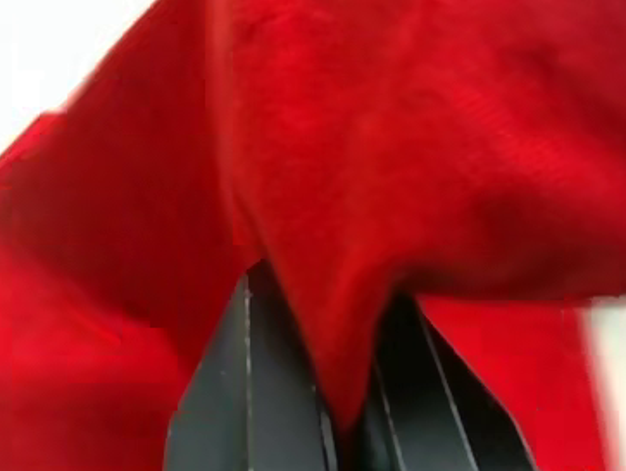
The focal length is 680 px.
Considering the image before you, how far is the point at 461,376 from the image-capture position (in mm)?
68

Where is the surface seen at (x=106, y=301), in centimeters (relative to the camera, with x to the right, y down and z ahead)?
(-4.0, 1.3, 12.9)

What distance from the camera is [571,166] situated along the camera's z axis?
0.07 metres

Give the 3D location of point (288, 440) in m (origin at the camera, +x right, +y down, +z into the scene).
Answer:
(-0.002, 0.018, 0.061)

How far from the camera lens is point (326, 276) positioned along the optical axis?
0.07 m

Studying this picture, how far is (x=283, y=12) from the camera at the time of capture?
0.08 meters

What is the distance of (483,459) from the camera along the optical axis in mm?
64

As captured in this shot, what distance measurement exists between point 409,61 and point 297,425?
3.9cm

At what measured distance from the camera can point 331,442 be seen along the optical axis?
0.06 metres

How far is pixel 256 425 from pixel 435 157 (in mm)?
30

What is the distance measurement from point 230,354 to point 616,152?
4.2 cm

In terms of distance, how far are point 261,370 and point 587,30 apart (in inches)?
1.78

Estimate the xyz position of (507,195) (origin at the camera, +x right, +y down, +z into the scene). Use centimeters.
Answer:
(1.8, -0.4, 6.6)

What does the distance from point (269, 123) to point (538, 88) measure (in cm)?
2.7

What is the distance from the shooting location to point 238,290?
7.3cm

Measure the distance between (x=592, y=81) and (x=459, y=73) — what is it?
1.2 centimetres

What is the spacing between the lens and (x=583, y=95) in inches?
2.66

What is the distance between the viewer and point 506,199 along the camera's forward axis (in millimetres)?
66
